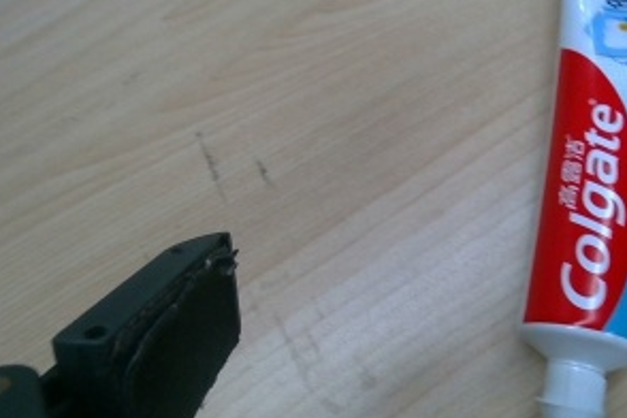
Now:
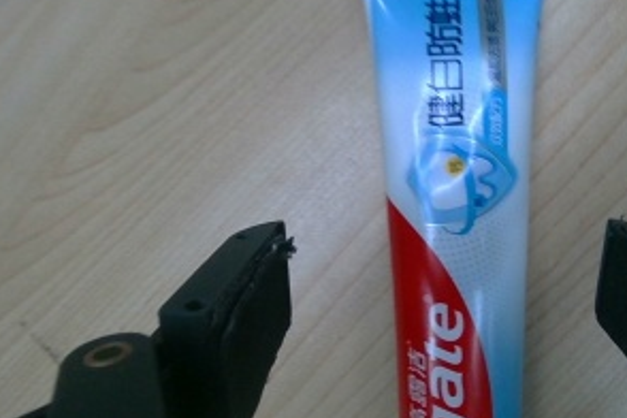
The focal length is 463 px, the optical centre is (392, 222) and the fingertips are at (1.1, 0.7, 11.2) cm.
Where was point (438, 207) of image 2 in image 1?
[609, 46]
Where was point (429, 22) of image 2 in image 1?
out of view
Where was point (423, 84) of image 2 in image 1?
out of view
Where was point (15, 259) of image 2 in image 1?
[220, 86]
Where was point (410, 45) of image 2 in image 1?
out of view
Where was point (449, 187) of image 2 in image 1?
[619, 37]
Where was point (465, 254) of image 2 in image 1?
out of view
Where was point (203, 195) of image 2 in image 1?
[393, 61]
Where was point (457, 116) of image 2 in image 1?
out of view
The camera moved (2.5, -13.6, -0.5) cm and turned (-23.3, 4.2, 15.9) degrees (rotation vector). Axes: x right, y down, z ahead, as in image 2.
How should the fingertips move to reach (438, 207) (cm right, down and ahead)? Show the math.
In image 1: (609, 46)
Lens distortion: small
With the camera's turn undone = (609, 46) rotated by (23.3, -4.2, -15.9) degrees = (529, -286)
Parallax in y = -286 - 207 = -493 px
Pixels from centre = -286 - 222 = -508 px
Depth = (focal length · move down - pixels from centre · move ahead) / parallax = (463 · (-13.6) - (-508) · (-0.5)) / (-493) = (-6296.8 - 254) / (-493) = -6550.8 / (-493) = 13.3 cm
Right of the camera = (x - centre x) · depth / focal length = (438 - 392) · 13.3 / 463 = 1.3 cm
Down from the camera = (y - centre y) · depth / focal length = (207 - 222) · 13.3 / 463 = -0.4 cm
Offset = (right, down, depth) - fingertips = (1.3, -0.4, 13.3) - (1.1, 0.7, 11.2) = (0.2, -1.1, 2.1) cm
Is that point where the fingertips would close? no
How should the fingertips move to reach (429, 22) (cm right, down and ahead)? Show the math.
In image 1: out of view, so can't triangulate
Depth by eye ≈ 13.7 cm
Right of the camera = (x - centre x) · depth / focal length = (429 - 392) · 13.7 / 463 = 1.1 cm
Down from the camera = (y - centre y) · depth / focal length = (22 - 222) · 13.7 / 463 = -5.9 cm
Offset = (right, down, depth) - fingertips = (1.1, -5.9, 13.7) - (1.1, 0.7, 11.2) = (0.0, -6.6, 2.5) cm
Is that point where the fingertips would close? no
